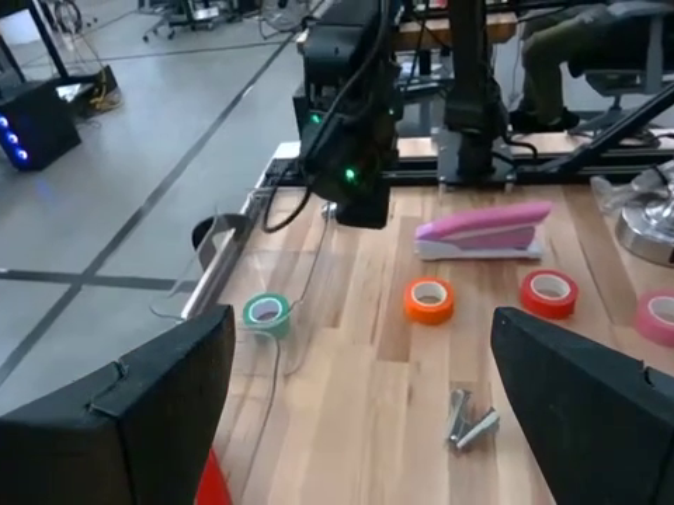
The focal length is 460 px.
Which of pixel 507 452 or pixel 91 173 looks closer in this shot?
pixel 507 452

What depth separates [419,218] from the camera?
0.739 meters

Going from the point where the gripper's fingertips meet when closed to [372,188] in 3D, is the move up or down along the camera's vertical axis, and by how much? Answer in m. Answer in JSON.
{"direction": "up", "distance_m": 0.093}

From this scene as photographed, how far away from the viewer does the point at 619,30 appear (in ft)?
6.072

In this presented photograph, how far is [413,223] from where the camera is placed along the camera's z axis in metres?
0.727

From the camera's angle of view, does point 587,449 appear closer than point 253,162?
Yes

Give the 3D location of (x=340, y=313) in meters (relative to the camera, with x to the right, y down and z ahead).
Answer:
(0.004, 0.080, 0.595)

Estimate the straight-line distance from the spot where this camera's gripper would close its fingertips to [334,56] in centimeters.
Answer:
36.1

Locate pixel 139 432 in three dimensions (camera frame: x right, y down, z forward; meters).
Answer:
(-0.027, 0.025, 0.061)

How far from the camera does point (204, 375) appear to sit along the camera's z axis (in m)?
0.084

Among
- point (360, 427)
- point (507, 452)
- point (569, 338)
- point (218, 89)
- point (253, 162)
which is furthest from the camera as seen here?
point (218, 89)

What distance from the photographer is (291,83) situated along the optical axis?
397.9 centimetres

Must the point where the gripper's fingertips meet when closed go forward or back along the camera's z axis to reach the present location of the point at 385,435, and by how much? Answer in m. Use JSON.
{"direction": "forward", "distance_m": 0.348}

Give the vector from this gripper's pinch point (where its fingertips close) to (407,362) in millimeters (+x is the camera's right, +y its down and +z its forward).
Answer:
(74, 107, 413)

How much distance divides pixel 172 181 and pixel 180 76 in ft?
7.597

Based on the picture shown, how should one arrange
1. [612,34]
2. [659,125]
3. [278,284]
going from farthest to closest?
1. [612,34]
2. [659,125]
3. [278,284]

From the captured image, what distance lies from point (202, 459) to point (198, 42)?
20.163 feet

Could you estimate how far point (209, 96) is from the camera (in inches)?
157.89

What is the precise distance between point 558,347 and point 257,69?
15.661 feet

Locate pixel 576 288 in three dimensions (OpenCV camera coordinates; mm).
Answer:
(286, 43, 548)

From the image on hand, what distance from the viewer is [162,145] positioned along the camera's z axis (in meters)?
3.318

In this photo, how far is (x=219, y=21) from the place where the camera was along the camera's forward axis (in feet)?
19.571

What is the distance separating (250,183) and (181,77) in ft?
8.417

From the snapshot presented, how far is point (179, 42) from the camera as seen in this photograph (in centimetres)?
550.1

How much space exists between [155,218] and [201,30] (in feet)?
14.234

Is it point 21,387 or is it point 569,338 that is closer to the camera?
point 569,338

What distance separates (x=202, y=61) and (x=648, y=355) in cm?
534.7
